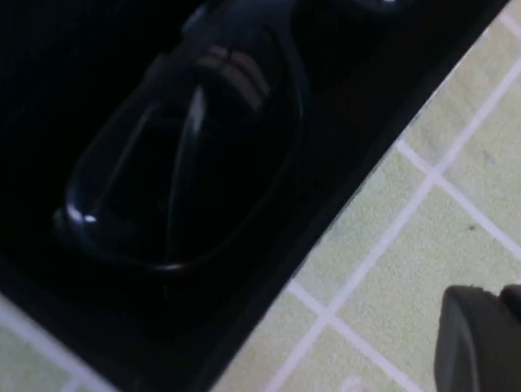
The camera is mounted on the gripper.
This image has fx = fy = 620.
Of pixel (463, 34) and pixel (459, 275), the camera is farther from pixel (459, 275).
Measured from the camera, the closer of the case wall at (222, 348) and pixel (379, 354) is the case wall at (222, 348).
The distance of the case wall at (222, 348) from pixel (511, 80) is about 118 millimeters.
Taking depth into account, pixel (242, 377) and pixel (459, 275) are 67 millimeters apart.
